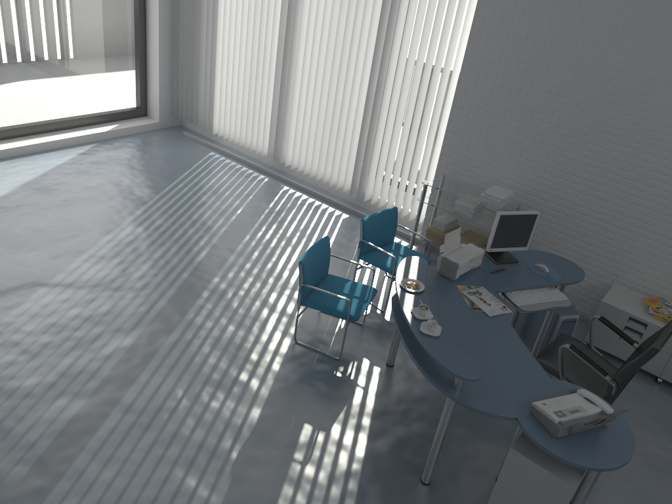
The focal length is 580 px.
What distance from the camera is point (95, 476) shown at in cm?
321

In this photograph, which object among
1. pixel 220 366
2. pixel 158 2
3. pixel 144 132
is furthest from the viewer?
pixel 144 132

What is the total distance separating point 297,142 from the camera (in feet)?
22.9

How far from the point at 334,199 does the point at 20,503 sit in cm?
462

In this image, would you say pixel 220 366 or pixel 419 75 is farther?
pixel 419 75

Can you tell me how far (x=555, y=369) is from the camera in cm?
392

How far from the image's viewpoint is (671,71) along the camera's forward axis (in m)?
4.36

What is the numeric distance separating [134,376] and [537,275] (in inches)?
117

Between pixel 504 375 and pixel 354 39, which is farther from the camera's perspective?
pixel 354 39

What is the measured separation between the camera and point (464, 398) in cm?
306

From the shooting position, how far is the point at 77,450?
3.34 meters

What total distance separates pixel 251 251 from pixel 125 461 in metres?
2.59

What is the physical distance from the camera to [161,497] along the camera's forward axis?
3.15 metres

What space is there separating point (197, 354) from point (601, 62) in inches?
152

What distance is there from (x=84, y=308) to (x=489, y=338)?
300 centimetres

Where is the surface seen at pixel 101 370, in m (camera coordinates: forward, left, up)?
(3.92, 1.58, -0.80)

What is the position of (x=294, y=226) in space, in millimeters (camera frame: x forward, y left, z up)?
(6146, 440, 267)

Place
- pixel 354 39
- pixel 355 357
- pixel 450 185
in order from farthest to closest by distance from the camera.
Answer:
pixel 354 39 → pixel 450 185 → pixel 355 357

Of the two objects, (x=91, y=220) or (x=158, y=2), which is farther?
(x=158, y=2)

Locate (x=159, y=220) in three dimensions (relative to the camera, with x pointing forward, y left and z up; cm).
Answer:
(584, 178, 32)

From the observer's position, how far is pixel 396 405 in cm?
403

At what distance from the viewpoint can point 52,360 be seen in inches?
155

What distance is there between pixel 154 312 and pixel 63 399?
1048 millimetres
